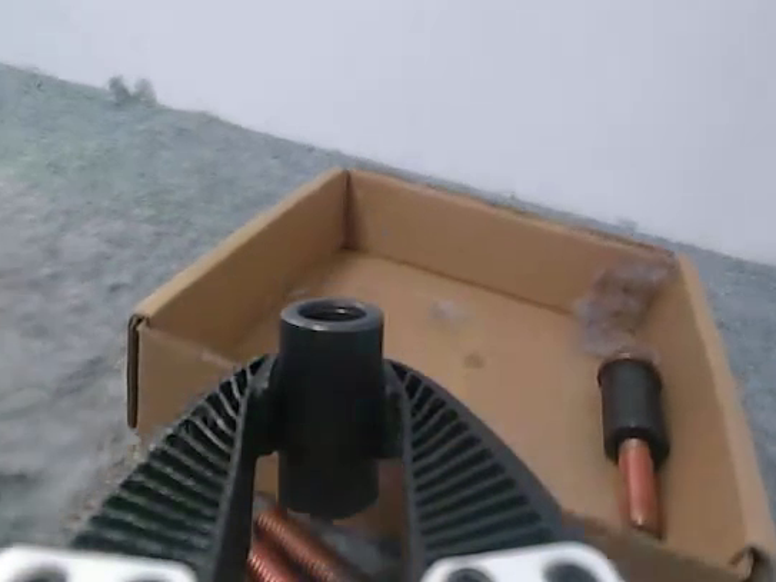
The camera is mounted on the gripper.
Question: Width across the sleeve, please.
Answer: Approx. 20 mm.

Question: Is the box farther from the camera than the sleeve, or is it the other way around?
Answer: The box.

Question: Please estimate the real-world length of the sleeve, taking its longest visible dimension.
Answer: Approx. 40 mm.

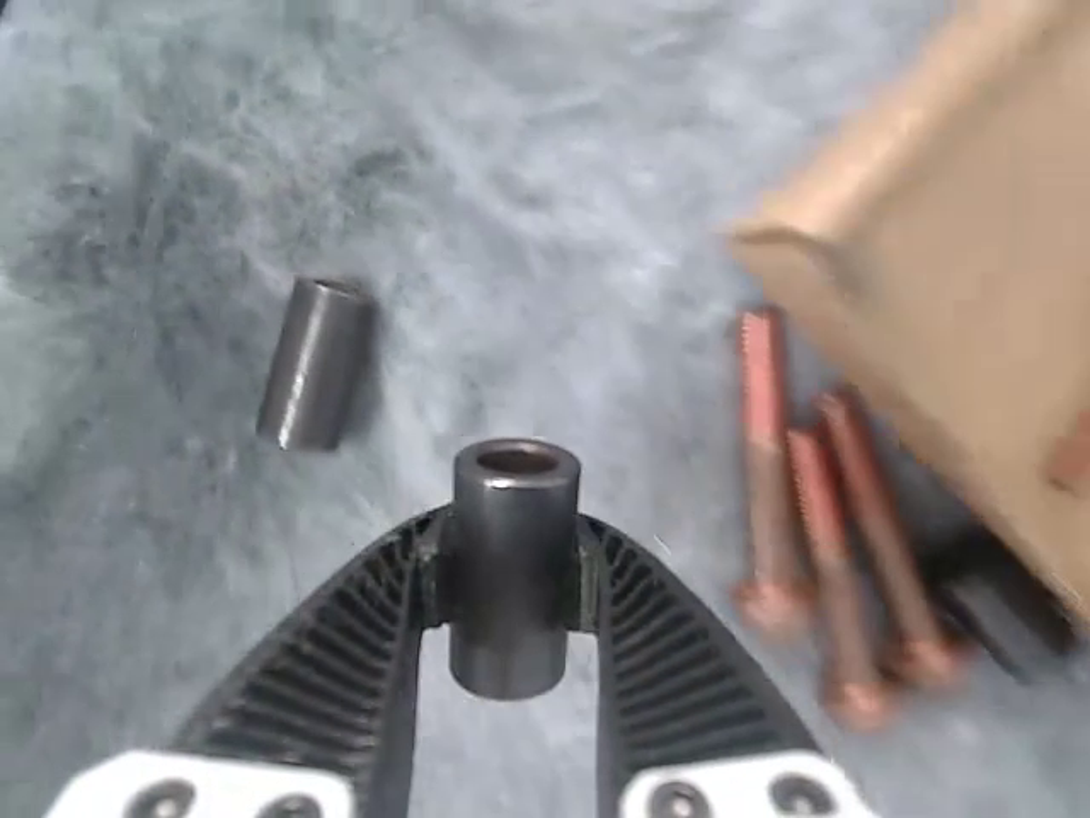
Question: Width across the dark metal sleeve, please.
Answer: Approx. 17 mm.

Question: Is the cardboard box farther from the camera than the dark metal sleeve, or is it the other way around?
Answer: The cardboard box.

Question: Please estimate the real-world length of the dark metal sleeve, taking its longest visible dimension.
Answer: Approx. 39 mm.

